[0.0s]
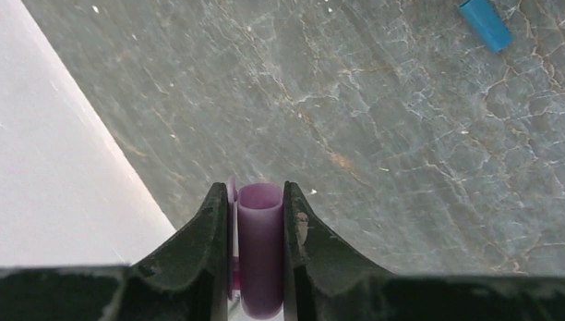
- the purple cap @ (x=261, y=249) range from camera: 12.3 centimeters
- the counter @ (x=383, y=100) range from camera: 27.4 centimeters
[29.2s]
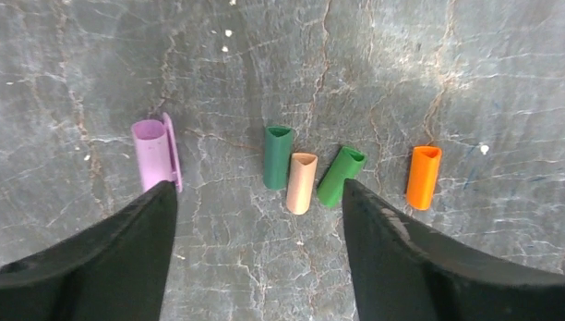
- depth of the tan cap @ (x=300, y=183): 19.5 centimeters
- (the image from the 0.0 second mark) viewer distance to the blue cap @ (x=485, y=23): 20.3 centimeters
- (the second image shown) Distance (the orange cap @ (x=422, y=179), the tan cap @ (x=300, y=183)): 5.8 centimeters
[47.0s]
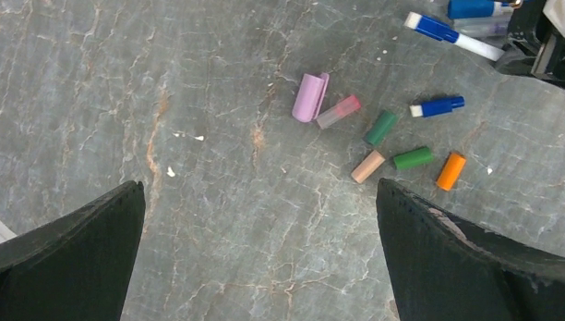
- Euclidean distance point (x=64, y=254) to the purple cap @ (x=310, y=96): 26.7 centimeters
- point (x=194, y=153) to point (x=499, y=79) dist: 27.4 centimeters
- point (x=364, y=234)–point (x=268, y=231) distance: 8.9 centimeters
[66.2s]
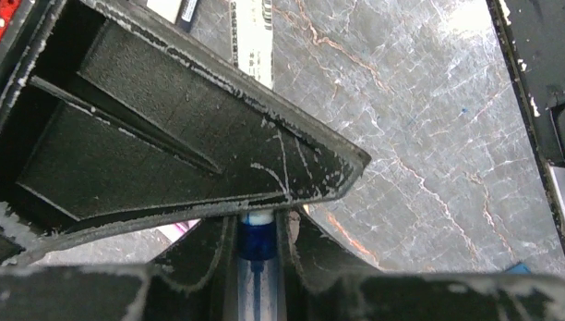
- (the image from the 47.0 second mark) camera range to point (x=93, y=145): 40.2 centimeters
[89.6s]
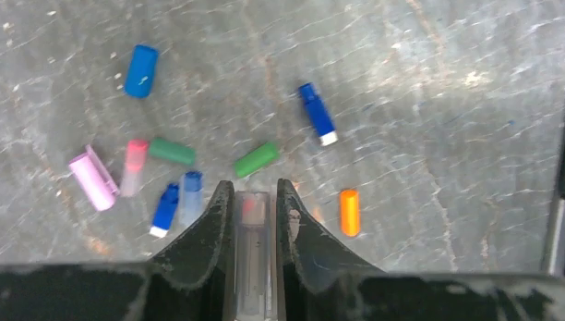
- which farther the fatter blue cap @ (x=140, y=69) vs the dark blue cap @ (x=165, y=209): the dark blue cap
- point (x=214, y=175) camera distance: 28.1 centimeters
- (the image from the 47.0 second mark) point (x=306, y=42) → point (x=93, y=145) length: 23.9 centimeters
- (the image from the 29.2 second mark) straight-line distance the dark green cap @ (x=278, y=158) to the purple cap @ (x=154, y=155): 5.7 centimeters
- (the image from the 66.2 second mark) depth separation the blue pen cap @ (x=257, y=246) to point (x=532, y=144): 18.8 centimeters
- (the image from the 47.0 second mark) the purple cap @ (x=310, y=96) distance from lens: 33.5 centimeters
